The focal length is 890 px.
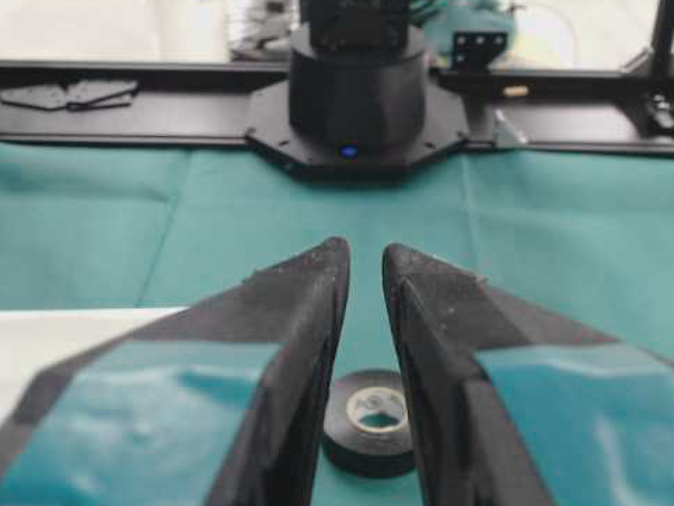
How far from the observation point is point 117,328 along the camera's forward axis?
0.55m

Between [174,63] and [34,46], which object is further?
[34,46]

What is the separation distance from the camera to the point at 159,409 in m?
0.08

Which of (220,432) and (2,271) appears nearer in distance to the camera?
(220,432)

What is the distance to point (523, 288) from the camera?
0.66 m

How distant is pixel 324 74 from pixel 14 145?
0.30 meters

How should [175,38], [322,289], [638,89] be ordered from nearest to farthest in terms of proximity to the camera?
1. [322,289]
2. [638,89]
3. [175,38]

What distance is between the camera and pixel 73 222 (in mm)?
727

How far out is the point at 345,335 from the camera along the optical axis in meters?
0.61

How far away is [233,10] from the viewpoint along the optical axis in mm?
3545

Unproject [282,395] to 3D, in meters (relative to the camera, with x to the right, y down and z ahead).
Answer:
(-0.006, 0.017, 0.107)

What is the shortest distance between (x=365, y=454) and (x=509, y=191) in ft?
1.19

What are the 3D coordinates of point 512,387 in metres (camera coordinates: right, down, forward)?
(0.018, 0.014, 0.091)

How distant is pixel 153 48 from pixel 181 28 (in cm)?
41.3

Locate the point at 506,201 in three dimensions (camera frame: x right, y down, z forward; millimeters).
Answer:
(146, -45, 768)

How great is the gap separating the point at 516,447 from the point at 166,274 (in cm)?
59.9

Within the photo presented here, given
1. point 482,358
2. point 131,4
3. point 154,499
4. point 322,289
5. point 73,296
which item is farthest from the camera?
point 131,4

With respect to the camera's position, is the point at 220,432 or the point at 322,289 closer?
the point at 220,432

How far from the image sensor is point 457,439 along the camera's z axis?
9.3cm

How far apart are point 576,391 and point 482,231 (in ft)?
2.11

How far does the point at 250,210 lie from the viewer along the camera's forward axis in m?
0.75

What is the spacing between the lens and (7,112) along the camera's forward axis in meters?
0.90
